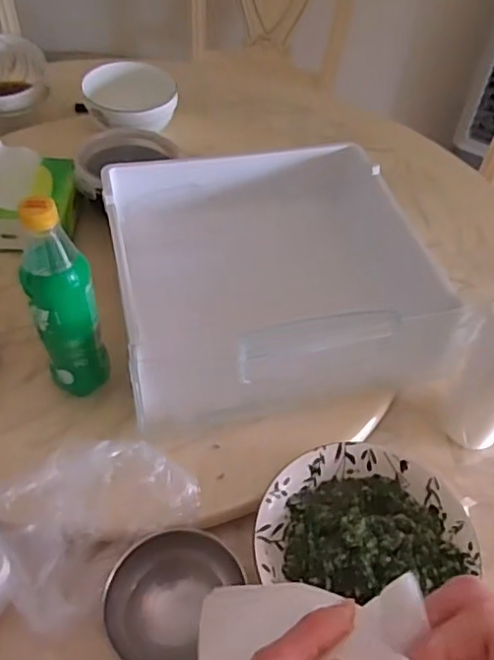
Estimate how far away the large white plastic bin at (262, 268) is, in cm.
74.6
